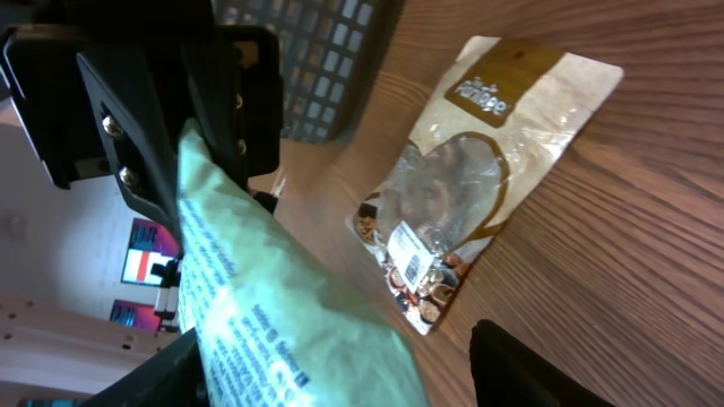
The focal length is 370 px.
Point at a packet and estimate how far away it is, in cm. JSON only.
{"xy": [522, 91], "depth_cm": 25.0}
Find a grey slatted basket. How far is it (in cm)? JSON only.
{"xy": [333, 32], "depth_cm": 48.3}
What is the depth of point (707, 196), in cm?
16.1
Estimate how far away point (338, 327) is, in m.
0.061
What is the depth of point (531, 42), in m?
0.277
